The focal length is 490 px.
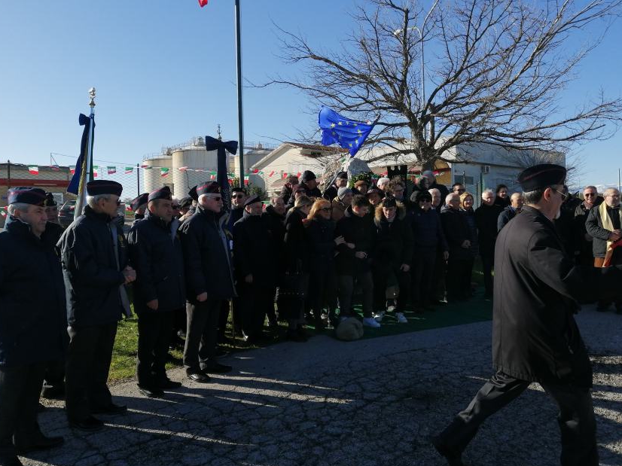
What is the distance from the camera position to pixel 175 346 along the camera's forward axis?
6611 mm

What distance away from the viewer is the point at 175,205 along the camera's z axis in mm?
7280

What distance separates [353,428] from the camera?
394cm

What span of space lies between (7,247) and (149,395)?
205 cm

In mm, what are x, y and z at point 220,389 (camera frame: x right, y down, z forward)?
(-918, 1584, 4965)

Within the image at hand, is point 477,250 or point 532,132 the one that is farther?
point 532,132

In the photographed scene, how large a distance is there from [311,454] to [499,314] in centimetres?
169

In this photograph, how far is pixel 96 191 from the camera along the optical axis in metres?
4.23

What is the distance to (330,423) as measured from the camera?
4.05m

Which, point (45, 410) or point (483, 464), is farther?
point (45, 410)

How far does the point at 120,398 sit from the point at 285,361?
1.83 meters

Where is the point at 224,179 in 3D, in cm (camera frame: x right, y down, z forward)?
(-136, -83, 763)

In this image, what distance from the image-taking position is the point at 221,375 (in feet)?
17.8

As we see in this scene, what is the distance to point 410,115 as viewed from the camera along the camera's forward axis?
15279 millimetres

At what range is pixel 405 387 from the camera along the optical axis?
15.7ft

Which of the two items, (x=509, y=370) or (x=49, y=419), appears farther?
(x=49, y=419)

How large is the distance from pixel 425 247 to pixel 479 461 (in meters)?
5.12

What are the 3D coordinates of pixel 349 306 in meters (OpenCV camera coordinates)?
(0.57, 1.09, 7.23)

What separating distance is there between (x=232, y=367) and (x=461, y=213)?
5191 millimetres

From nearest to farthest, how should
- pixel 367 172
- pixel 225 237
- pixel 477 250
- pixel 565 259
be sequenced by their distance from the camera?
pixel 565 259
pixel 225 237
pixel 477 250
pixel 367 172

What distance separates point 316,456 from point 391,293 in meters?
5.19

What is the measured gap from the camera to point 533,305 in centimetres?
285

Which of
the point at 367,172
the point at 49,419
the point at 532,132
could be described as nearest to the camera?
the point at 49,419
